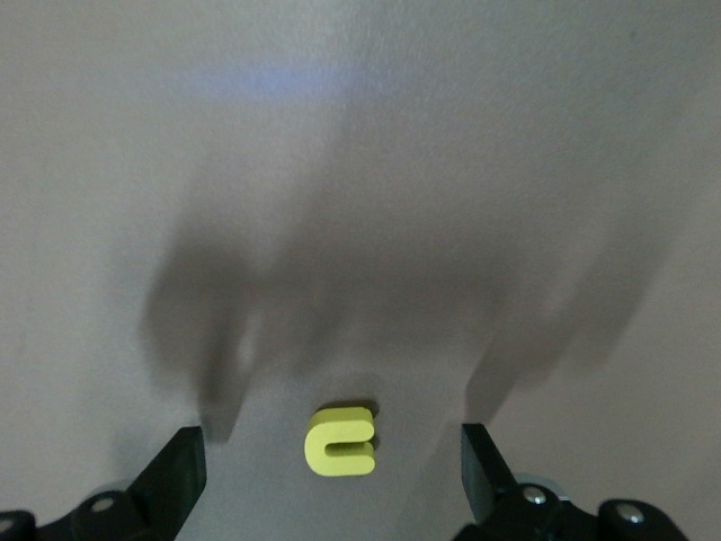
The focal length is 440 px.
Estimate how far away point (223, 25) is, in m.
0.115
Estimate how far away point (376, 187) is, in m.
0.130
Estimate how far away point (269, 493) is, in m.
0.164
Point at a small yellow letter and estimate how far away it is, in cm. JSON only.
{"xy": [339, 450], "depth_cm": 15.2}
